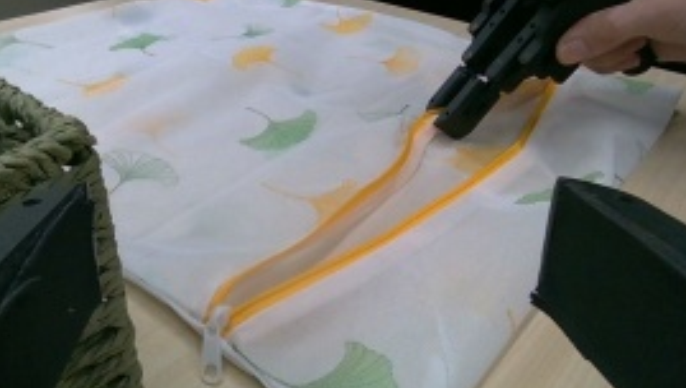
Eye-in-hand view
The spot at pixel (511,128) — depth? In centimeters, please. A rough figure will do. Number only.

39

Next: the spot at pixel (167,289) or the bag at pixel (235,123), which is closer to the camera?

spot at pixel (167,289)

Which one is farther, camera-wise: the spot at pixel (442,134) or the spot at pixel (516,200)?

spot at pixel (442,134)

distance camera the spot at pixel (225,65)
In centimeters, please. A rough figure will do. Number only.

45

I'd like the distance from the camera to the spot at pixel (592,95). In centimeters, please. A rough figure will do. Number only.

44

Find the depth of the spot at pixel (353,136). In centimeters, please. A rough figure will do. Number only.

37

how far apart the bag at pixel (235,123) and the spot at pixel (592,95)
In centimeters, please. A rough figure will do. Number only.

27

